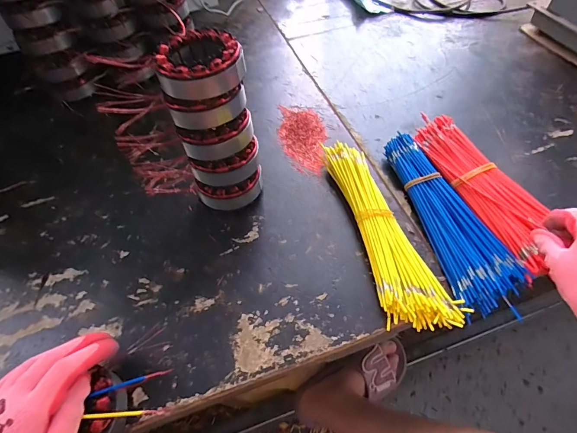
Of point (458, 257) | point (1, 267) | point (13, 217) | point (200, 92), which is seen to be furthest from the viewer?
point (13, 217)

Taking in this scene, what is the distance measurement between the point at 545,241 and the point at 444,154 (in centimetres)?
16.5

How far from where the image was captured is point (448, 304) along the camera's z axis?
1.174 ft

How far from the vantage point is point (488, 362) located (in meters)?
0.851

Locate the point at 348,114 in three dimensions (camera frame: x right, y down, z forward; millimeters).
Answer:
(97, -164, 557)

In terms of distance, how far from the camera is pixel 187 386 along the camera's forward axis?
33.4 centimetres

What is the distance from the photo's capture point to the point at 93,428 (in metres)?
0.282

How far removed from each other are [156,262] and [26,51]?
17.37 inches

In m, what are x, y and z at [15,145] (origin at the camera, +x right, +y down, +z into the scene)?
(-0.461, -0.120, 0.585)

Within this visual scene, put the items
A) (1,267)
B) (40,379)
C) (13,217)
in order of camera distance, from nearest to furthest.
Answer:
(40,379), (1,267), (13,217)

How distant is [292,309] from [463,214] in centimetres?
23.1

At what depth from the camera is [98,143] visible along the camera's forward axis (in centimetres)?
56.2

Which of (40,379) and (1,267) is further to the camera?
(1,267)

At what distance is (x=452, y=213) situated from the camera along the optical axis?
16.39 inches

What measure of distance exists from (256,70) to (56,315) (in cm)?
51.1

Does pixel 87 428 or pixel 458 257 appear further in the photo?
pixel 458 257

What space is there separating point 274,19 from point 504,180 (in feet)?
1.903

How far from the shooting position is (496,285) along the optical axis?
14.34 inches

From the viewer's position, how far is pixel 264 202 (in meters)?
0.465

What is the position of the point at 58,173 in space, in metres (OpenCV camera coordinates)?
(-0.353, -0.066, 0.531)

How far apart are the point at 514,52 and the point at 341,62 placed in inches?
12.83

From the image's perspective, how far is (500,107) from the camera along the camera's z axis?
554mm

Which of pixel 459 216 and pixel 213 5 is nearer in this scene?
pixel 459 216
